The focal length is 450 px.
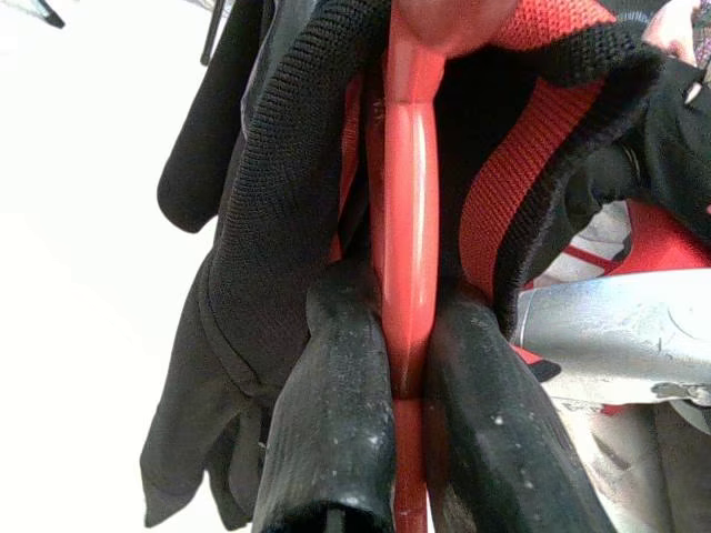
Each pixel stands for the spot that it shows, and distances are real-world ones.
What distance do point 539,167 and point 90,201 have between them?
0.971 metres

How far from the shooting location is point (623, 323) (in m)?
0.311

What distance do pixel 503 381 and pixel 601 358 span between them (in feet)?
1.011

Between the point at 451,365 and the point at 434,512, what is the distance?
2.1 centimetres

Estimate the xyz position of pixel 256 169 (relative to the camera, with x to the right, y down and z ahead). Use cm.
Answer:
(-2.0, -1.9, 8.9)

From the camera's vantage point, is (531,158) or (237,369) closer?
(531,158)

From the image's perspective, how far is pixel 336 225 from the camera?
0.342ft

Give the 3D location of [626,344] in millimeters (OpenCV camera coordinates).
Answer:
(187, 55, 308)

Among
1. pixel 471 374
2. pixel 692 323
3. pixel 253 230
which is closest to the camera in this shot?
pixel 471 374

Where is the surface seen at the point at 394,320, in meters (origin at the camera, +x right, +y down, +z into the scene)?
(0.006, 0.009, 0.071)

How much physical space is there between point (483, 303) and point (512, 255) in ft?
0.033

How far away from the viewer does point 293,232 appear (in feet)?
0.341

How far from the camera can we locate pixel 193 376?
0.631 feet

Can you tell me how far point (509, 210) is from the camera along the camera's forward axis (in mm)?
78

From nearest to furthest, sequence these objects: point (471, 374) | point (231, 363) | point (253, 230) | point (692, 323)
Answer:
point (471, 374), point (253, 230), point (231, 363), point (692, 323)

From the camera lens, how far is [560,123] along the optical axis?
0.068m

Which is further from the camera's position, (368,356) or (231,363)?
(231,363)

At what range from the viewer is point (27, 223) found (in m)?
0.819

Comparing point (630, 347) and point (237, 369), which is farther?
point (630, 347)

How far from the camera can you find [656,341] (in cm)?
29.7

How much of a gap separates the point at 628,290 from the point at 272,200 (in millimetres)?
314

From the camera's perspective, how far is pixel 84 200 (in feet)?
2.848
